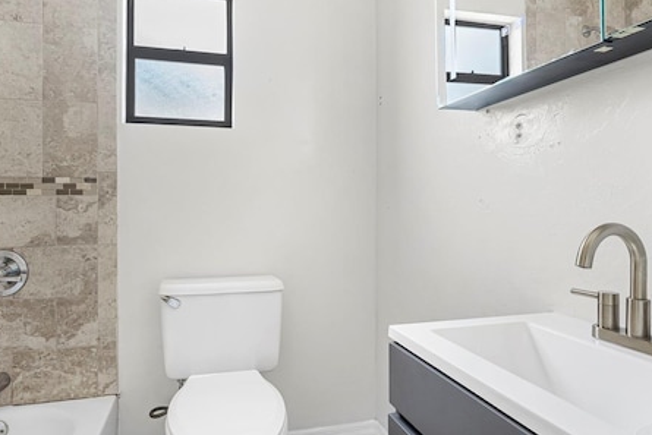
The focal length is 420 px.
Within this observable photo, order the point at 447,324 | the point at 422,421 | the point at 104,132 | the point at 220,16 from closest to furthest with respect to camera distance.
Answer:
the point at 422,421 → the point at 447,324 → the point at 104,132 → the point at 220,16

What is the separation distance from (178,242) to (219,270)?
204mm

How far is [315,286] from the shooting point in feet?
6.22

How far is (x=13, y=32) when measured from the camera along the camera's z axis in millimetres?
1466

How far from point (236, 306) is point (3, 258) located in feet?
2.92

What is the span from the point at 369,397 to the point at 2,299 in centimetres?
159

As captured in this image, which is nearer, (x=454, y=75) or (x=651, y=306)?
(x=651, y=306)

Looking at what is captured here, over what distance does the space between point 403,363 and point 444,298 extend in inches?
24.5

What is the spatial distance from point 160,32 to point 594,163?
1.71m

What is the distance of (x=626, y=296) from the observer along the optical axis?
97cm

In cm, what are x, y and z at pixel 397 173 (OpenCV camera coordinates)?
(29, -18, 179)

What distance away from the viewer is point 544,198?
113 cm

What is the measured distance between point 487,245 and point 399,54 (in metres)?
0.89

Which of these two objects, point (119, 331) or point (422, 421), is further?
point (119, 331)

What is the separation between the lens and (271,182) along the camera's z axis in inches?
71.4

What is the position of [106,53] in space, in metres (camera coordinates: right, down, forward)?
(-0.87, -0.65, 1.58)

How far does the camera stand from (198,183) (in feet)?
5.61

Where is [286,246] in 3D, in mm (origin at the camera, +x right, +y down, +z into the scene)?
(-180, 126, 1841)

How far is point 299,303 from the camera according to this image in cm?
187

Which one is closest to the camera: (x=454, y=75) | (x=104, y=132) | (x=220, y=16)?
(x=454, y=75)

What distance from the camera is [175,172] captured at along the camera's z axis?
5.50 ft

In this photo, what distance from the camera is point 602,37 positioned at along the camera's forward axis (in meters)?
0.86

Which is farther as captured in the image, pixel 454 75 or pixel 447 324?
pixel 454 75
